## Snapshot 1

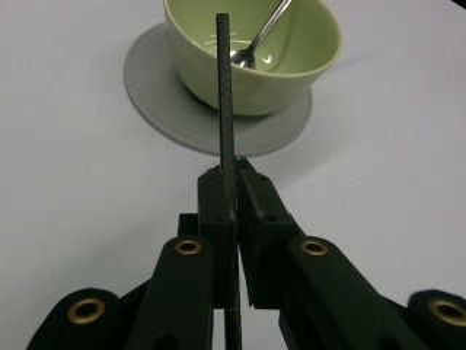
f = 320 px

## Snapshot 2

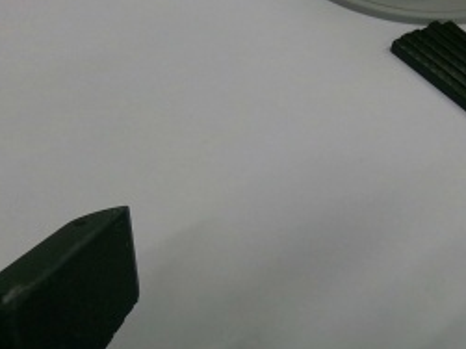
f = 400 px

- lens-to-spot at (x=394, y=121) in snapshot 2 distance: 167 mm
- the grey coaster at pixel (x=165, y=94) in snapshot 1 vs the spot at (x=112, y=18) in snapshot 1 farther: the spot at (x=112, y=18) in snapshot 1
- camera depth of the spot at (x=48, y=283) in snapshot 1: 158 mm
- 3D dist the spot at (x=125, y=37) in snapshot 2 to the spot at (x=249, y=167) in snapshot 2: 100 mm
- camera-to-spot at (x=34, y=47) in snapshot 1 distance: 237 mm
